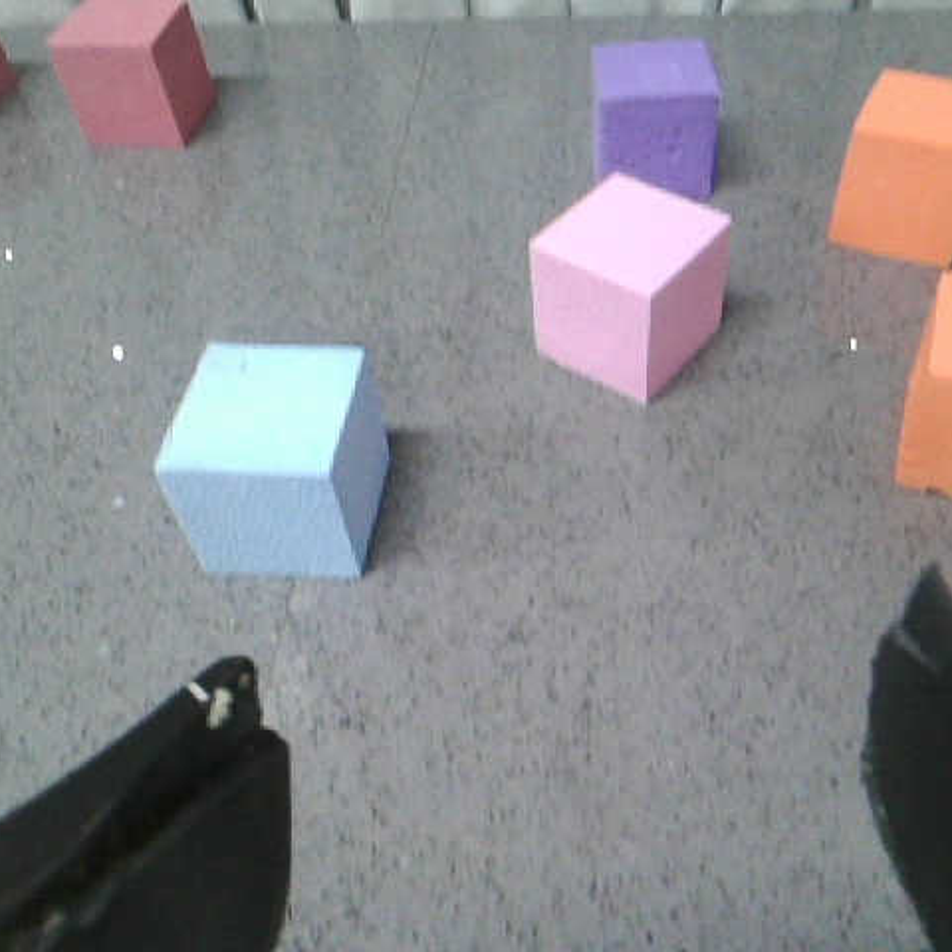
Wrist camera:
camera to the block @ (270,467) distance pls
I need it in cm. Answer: Approximately 32.3cm.
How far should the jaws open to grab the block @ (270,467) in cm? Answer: Approximately 8.8cm.
